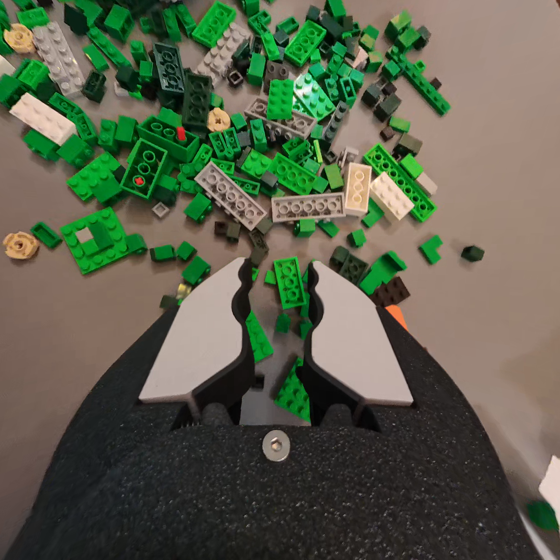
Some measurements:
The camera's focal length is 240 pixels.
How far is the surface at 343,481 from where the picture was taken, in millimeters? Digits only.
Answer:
44
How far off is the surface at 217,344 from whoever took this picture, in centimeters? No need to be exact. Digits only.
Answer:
8
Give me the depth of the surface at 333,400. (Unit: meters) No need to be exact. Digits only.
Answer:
0.07
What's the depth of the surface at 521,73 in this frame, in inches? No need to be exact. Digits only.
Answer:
8
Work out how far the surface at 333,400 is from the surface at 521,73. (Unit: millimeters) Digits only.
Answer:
302
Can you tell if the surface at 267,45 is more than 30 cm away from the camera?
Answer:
no
